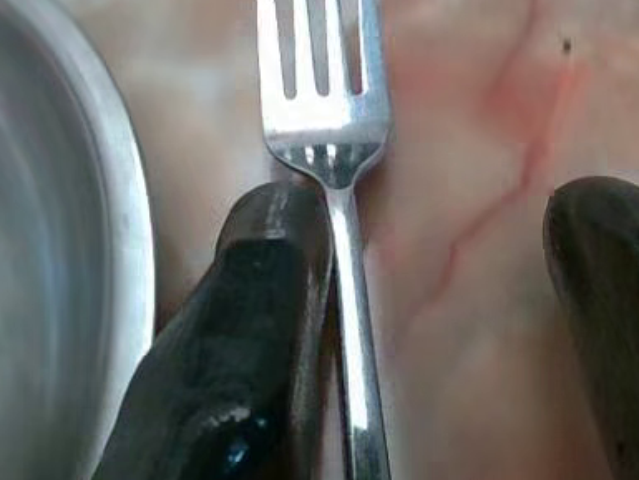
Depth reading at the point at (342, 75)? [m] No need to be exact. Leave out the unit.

0.13

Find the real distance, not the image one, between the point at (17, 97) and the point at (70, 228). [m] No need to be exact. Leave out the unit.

0.03

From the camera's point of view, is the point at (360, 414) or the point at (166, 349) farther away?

point at (360, 414)

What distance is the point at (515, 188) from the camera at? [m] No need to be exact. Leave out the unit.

0.13

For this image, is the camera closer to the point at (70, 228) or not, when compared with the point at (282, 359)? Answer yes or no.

no

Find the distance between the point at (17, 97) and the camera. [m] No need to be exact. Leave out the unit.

0.12

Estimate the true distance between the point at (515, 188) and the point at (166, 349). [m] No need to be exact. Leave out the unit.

0.08

